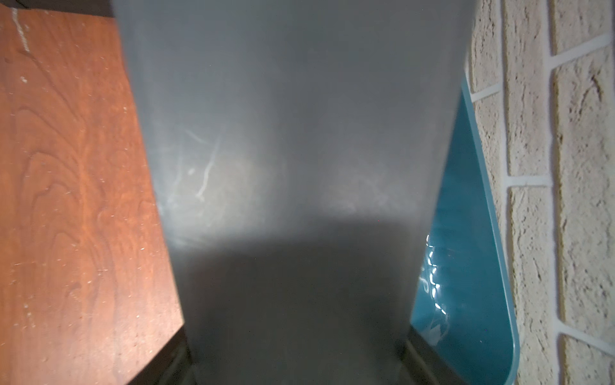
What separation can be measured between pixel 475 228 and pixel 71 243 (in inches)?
15.91

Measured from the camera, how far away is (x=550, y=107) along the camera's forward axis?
21.8 centimetres

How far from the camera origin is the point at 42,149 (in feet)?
0.660

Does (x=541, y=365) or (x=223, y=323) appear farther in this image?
(x=541, y=365)

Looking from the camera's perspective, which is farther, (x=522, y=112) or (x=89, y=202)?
(x=522, y=112)

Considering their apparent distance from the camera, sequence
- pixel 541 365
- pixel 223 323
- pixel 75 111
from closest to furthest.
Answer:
pixel 223 323, pixel 75 111, pixel 541 365

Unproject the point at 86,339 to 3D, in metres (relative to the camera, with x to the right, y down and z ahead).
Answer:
(-0.204, 0.137, 0.209)

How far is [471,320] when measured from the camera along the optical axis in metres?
0.241

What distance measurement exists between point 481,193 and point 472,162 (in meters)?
0.031

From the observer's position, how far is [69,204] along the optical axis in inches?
8.09

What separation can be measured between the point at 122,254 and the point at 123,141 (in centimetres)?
10.5

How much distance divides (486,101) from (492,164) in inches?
3.00

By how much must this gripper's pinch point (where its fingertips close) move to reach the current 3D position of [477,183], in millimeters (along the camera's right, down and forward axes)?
(183, -56, 123)

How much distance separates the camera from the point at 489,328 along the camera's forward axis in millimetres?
227

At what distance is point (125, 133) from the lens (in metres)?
0.213

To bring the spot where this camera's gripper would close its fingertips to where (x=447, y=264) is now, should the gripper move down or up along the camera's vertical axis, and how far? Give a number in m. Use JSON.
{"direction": "down", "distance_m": 0.033}

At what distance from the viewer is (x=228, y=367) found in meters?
0.072

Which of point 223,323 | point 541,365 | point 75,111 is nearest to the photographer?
point 223,323

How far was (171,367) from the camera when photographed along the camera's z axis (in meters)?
0.056

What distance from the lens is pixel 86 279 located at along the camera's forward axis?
8.20 inches

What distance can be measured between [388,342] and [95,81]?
30.0cm

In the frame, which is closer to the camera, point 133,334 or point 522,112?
point 133,334

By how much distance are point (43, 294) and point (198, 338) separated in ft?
0.821

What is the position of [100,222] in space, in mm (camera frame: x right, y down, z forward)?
(-191, 30, 210)

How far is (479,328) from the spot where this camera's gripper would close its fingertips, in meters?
0.261

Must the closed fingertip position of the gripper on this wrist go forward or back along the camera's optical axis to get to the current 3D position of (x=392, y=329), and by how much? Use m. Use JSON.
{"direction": "back", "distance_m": 0.023}

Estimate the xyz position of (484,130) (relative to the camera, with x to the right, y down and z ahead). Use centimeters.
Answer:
(24.4, -7.0, 27.9)
